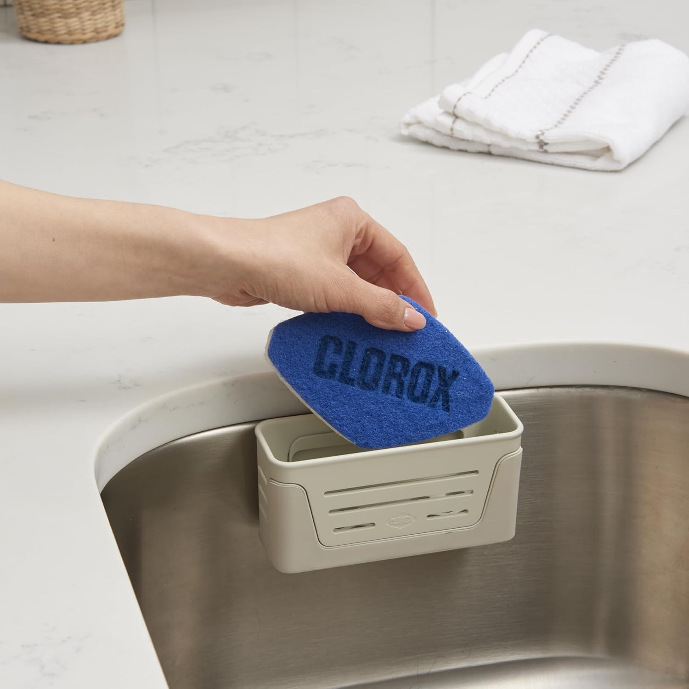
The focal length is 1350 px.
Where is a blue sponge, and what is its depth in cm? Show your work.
Position in the image: (380, 377)
Endpoints: (267, 348), (490, 404)
Apparent size = sqrt((490 - 267)^2 + (404 - 348)^2) = 230 px
Actual size ≈ 11.6 cm
Depth = focal length * actual size / apparent size = 1350 * 11.6 / 230 = 68.1 cm
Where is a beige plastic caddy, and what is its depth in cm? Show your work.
Position in the image: (384, 492)
Endpoints: (260, 502), (518, 479)
Apparent size = sqrt((518 - 260)^2 + (502 - 479)^2) = 259 px
Actual size ≈ 13.6 cm
Depth = focal length * actual size / apparent size = 1350 * 13.6 / 259 = 70.9 cm
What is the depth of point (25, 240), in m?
0.66
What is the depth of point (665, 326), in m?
0.74
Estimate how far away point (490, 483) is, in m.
0.71
